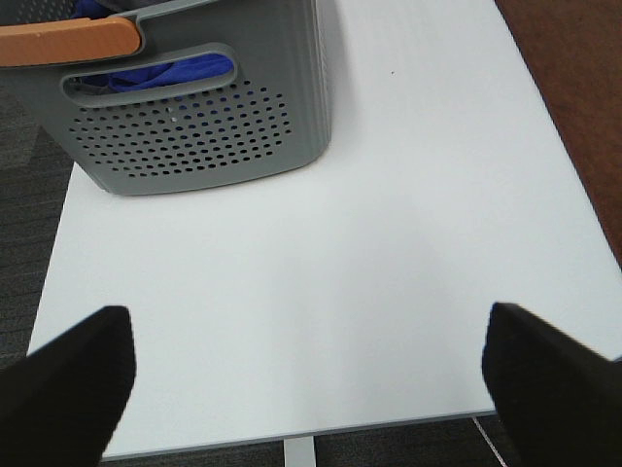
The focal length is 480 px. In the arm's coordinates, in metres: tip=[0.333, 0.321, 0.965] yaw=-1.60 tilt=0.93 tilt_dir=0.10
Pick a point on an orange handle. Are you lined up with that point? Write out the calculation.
Orange handle: pixel (68, 40)
Where the gripper would land, going straight down: (359, 446)
Gap right in the image: about -0.153 m
Gap up in the image: about 0.202 m
Image right, in the arm's axes = (cos(yaw), sin(yaw)) = (cos(-1.60), sin(-1.60)) = (-0.029, -1.000)
Image up, in the arm's axes = (-sin(yaw), cos(yaw)) = (1.000, -0.029)
Move = gap right * image right + gap up * image up = -0.153 * (-0.029, -1.000) + 0.202 * (1.000, -0.029) = (0.206, 0.147) m
Target = tip + move = (0.333, 0.321) + (0.206, 0.147) = (0.539, 0.468) m
Length of the move = sqrt(0.206^2 + 0.147^2) = 0.253 m
Lined up (within 0.02 m)? 0.253 >= 0.02, so no
